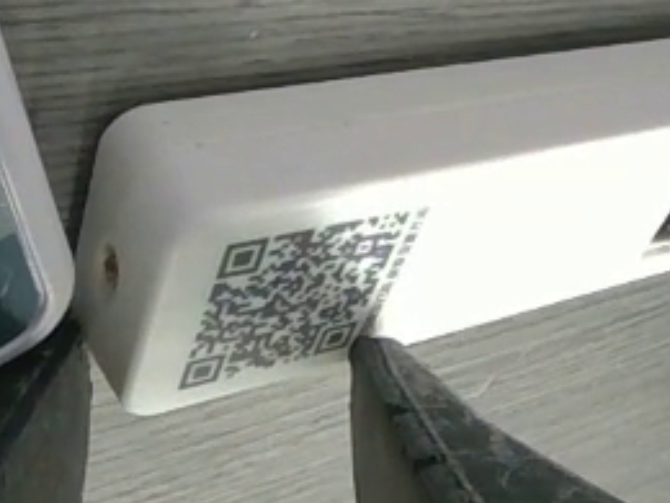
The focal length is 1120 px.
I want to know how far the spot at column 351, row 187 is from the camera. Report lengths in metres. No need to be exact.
roughly 0.12 m
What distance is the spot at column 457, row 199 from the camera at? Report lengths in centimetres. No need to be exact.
roughly 14 cm
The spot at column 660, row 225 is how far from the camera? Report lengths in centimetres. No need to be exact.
roughly 17 cm
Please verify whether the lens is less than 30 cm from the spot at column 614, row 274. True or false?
true
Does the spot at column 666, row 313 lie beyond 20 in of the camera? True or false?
false
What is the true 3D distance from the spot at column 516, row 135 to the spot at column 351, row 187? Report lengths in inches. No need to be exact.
roughly 1 in
